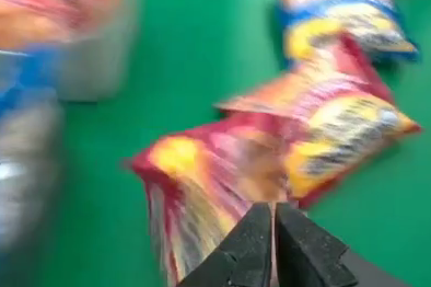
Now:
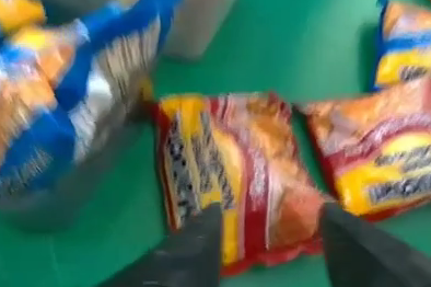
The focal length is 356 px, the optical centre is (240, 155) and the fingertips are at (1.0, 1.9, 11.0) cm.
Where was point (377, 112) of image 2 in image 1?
[295, 89]
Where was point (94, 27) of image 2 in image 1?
out of view
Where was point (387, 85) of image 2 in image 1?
[300, 57]
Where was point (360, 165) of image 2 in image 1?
[295, 147]
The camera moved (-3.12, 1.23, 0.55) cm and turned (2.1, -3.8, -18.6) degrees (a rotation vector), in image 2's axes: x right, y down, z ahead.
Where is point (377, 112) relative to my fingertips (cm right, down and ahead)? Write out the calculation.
Match in image 1: (295, 89)
Lens distortion: small
Without the rotation = (295, 89) rotated by (-2.1, 3.8, 18.6) degrees = (335, 126)
Shift in x = 335 − 377 = -42 px
Pixels from centre = 335 − 240 = 95 px
Depth = (focal length × move right − pixels from centre × move ahead) / shift = (356 × (-3.12) − 95 × 0.55) / (-42) = (-1110.72 − 52.25) / (-42) = -1162.97 / (-42) = 27.7 cm
Right of the camera = (x − centre x) × depth / focal length = (377 − 240) × 27.7 / 356 = 10.7 cm
Down from the camera = (y − centre y) × depth / focal length = (112 − 155) × 27.7 / 356 = -3.3 cm
Offset = (right, down, depth) − fingertips = (10.7, -3.3, 27.7) − (1.0, 1.9, 11.0) = (9.7, -5.2, 16.7) cm
Between the fingers? no
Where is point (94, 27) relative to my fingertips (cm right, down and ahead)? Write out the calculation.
Match in image 1: out of view, so can't triangulate
Depth ≈ 15.1 cm
Right of the camera = (x − centre x) × depth / focal length = (94 − 240) × 15.1 / 356 = -6.2 cm
Down from the camera = (y − centre y) × depth / focal length = (27 − 155) × 15.1 / 356 = -5.4 cm
Offset = (right, down, depth) − fingertips = (-6.2, -5.4, 15.1) − (1.0, 1.9, 11.0) = (-7.2, -7.3, 4.1) cm
Between the fingers? no
